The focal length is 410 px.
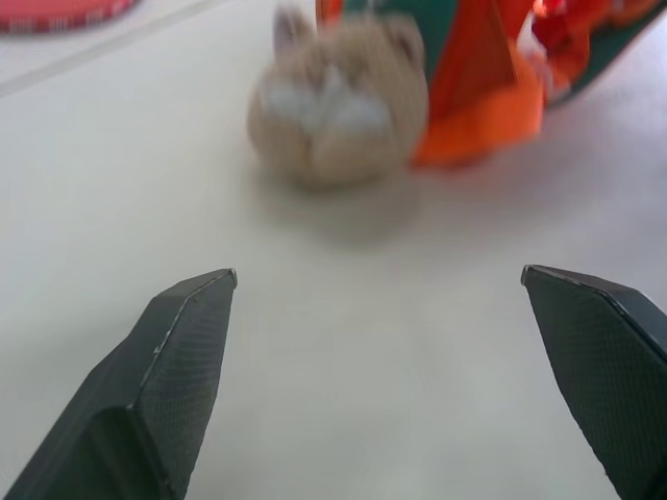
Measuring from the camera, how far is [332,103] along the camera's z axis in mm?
168

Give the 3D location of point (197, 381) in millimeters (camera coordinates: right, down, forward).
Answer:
(-25, 24, 74)

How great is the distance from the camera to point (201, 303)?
8.0cm

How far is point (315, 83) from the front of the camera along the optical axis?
0.168 metres

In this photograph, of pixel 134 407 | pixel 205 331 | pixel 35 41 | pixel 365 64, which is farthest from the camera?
pixel 35 41

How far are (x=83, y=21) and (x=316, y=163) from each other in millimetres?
287

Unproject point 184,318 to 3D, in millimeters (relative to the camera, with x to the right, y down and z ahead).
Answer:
(-26, 12, 71)

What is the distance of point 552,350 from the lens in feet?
0.296

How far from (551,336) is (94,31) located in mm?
392

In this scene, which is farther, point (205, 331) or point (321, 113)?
point (321, 113)

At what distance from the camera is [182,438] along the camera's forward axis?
68 millimetres

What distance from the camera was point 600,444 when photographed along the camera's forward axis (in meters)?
0.073

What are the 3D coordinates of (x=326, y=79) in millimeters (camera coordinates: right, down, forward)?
(-3, -70, 167)

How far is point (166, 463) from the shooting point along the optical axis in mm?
62

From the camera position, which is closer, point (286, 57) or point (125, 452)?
point (125, 452)

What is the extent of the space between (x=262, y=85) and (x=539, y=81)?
13.5 centimetres

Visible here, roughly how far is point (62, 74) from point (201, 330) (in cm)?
30.1

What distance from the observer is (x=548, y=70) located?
21.1 cm

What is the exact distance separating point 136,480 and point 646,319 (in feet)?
0.274

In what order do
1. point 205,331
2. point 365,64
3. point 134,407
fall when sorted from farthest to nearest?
point 365,64 > point 205,331 > point 134,407

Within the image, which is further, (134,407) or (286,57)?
(286,57)

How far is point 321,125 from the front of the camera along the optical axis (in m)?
0.172
